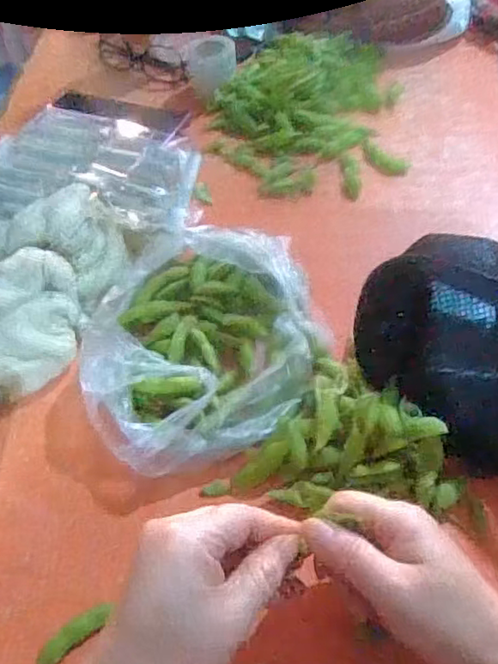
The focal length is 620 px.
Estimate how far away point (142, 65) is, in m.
0.73
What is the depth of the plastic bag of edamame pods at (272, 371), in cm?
45.8
